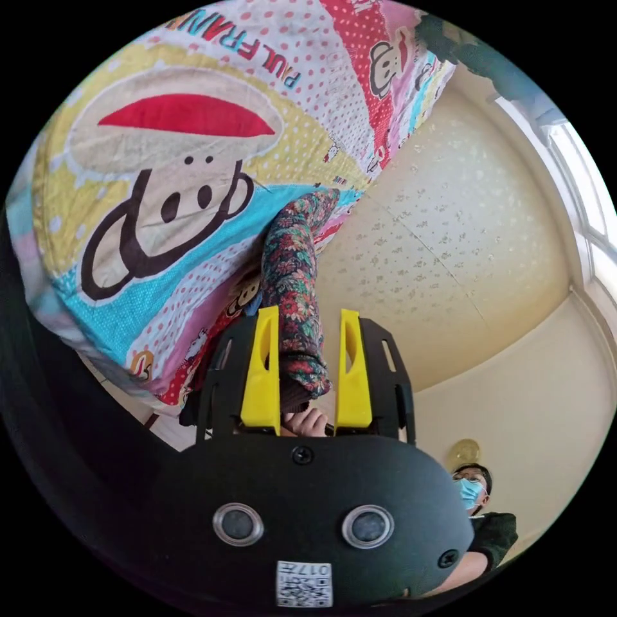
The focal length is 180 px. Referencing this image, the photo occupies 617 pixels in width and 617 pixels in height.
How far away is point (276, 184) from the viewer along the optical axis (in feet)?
0.675

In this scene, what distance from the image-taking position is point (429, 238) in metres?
1.065

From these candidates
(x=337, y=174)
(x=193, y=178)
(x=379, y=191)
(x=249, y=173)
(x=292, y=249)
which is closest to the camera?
(x=193, y=178)

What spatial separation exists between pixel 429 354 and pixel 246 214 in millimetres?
2044

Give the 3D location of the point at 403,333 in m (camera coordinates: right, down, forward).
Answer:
(0.897, 0.168, 1.616)

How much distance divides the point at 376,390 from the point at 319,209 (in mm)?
443

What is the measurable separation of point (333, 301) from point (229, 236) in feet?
4.932

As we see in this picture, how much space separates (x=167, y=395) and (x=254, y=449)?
328 mm

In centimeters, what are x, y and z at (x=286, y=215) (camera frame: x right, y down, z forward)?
(-4.3, -17.6, 29.1)

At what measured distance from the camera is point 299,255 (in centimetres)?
26.3

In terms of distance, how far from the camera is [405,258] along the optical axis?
1.216 m

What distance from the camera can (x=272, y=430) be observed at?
0.201ft

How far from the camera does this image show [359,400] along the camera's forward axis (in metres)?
0.069

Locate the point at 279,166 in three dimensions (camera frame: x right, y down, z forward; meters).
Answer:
(-0.038, -0.181, 0.176)

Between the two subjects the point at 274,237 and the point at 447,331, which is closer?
the point at 274,237

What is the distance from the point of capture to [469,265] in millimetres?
1047

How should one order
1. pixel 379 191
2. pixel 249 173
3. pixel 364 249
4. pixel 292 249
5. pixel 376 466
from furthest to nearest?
pixel 364 249, pixel 379 191, pixel 292 249, pixel 249 173, pixel 376 466

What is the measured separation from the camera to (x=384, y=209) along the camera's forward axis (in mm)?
1066

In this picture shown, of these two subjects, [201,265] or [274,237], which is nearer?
[201,265]

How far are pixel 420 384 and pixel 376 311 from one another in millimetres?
1267

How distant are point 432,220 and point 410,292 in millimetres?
595

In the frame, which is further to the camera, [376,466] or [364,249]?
[364,249]

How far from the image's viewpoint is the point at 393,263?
4.196 ft
